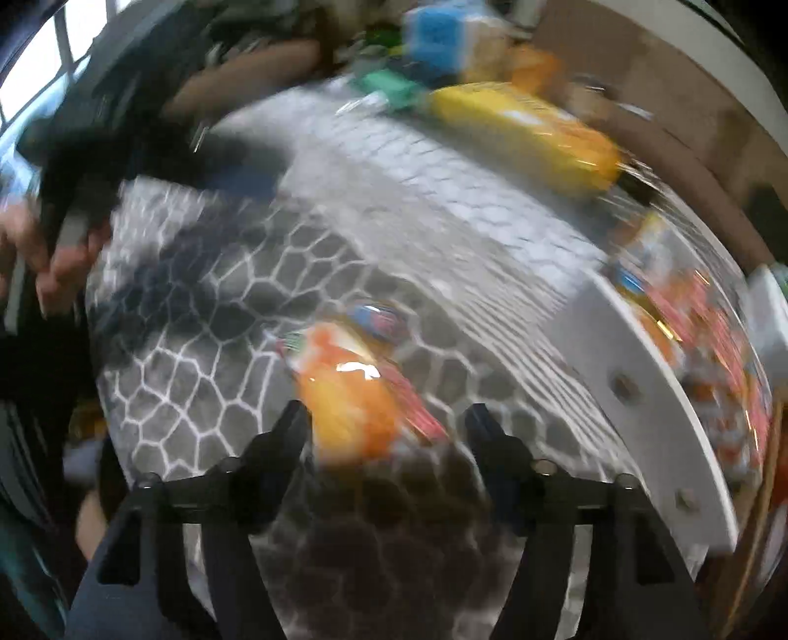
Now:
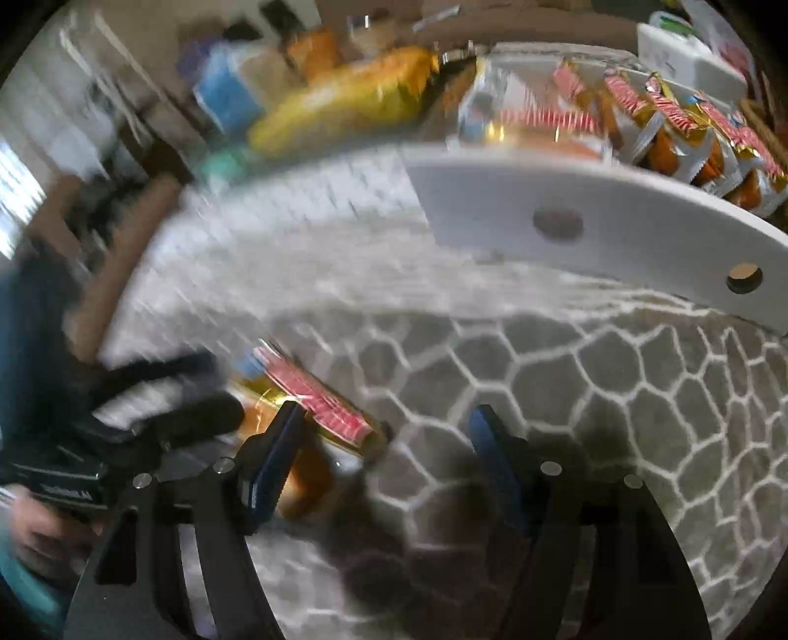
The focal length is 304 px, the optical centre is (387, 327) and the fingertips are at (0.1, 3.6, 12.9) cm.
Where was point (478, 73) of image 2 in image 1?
[650, 225]
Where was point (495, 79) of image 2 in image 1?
[658, 246]
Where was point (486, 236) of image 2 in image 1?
[577, 354]
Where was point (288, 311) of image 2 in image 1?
[396, 281]
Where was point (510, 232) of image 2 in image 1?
[592, 364]
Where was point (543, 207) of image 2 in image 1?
[624, 371]
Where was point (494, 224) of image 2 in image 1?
[590, 351]
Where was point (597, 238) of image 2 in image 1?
[638, 415]
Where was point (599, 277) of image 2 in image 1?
[615, 432]
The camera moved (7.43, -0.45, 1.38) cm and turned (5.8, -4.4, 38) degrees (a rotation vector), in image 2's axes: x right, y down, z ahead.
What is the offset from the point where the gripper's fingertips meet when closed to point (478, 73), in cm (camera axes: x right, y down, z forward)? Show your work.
Match in image 1: (650, 225)
Lens distortion: too large to triangulate
Depth by eye ≈ 15.7 cm
Right of the camera ≈ 6.7 cm
Down from the camera ≈ -18.7 cm
From the fingertips = (right, down, depth) - fingertips = (6.7, -18.7, 15.7) - (0.1, 3.6, 12.9) = (6.6, -22.3, 2.8) cm
Between the fingers? no
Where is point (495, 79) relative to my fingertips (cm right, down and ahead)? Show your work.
Match in image 1: (658, 246)
Lens distortion: too large to triangulate
Depth by eye ≈ 15.2 cm
Right of the camera ≈ 7.7 cm
Down from the camera ≈ -17.7 cm
From the fingertips = (right, down, depth) - fingertips = (7.7, -17.7, 15.2) - (0.1, 3.6, 12.9) = (7.6, -21.3, 2.3) cm
Between the fingers? no
